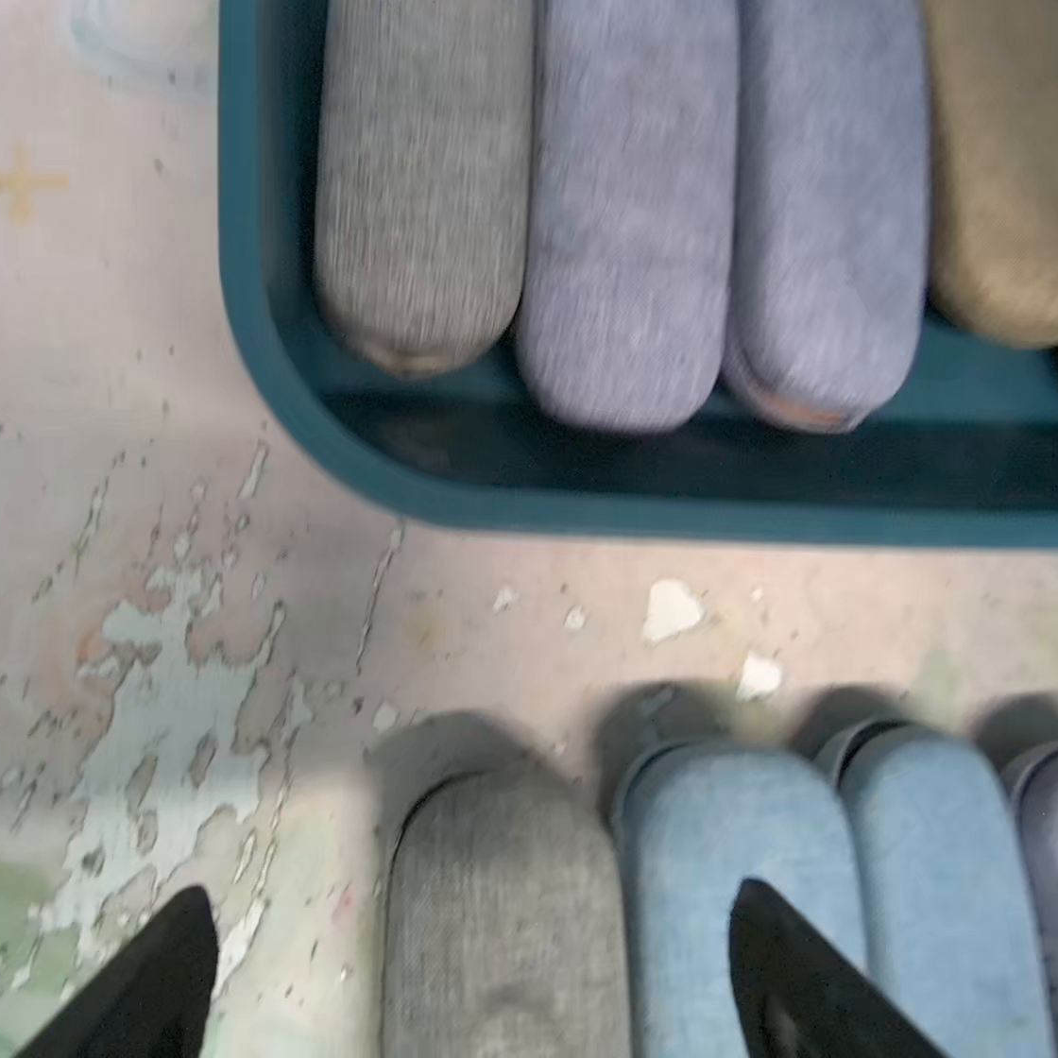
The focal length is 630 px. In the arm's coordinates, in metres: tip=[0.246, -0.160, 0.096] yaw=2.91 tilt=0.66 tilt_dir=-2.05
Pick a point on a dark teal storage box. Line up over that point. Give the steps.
Dark teal storage box: at (986, 461)
Going straight down, the gripper lands at: (415, 771)
Error right in the picture: about 0.197 m
Error up in the picture: about 0.091 m
Picture right, in the arm's axes = (cos(yaw), sin(yaw)) = (cos(2.91), sin(2.91)) = (-0.973, 0.230)
Picture up, in the arm's axes = (-sin(yaw), cos(yaw)) = (-0.230, -0.973)
Move = error right * picture right + error up * picture up = 0.197 * (-0.973, 0.230) + 0.091 * (-0.230, -0.973) = (-0.213, -0.043) m
Target = tip + move = (0.246, -0.160) + (-0.213, -0.043) = (0.033, -0.203) m
Length of the move = sqrt((-0.213)^2 + (-0.043)^2) = 0.217 m
Already lined up (within 0.02 m)? 0.217 >= 0.02, so no
